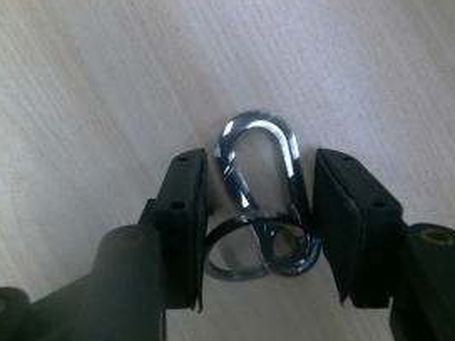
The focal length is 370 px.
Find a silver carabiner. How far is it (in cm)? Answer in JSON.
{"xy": [255, 119], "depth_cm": 10.7}
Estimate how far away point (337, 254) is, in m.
0.081
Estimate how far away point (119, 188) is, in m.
0.111
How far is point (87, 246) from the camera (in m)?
0.113
